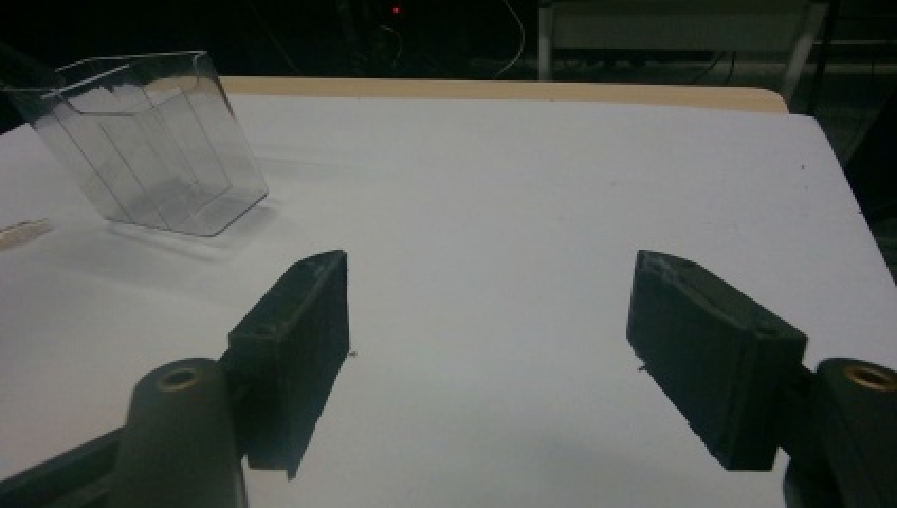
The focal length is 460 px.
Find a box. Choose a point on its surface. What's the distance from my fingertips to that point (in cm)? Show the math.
Where the fingertips would meet: at (484, 280), depth ~ 11.2 cm
Box: at (159, 149), depth ~ 27.3 cm
Forward = object depth - fingertip depth = 27.3 - 11.2 = 16.1 cm
Right of the fingertips ~ -18.1 cm
Down from the fingertips ~ -6.9 cm
Straight-line distance = sqrt(forward**2 + right**2 + down**2) = sqrt(16.1**2 + (-18.1)**2 + (-6.9)**2) = 25.2 cm
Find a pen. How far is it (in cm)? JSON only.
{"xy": [22, 229], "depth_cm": 36.3}
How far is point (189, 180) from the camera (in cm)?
29.3
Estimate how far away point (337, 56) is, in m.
1.55
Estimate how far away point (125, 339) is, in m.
0.26
